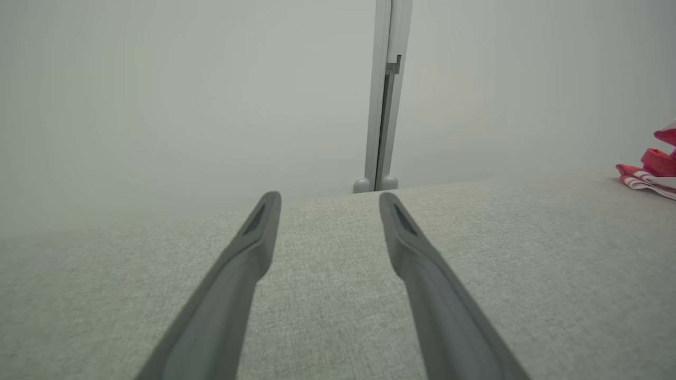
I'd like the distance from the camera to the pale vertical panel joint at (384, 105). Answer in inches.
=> Depth: 22.3in.
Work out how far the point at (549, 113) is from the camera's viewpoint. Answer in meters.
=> That's 0.648m.
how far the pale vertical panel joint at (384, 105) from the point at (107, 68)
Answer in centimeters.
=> Somewhere around 50.9cm.
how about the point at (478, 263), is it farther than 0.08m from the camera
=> yes
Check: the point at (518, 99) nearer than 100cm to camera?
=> yes
